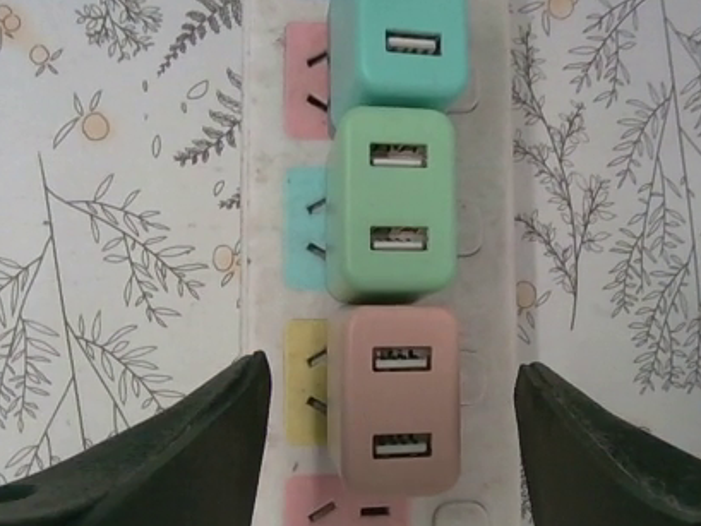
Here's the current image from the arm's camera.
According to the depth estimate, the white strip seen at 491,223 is 19.2cm from the camera.
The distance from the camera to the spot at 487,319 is 18.8cm.
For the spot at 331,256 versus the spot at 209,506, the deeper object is the spot at 331,256.
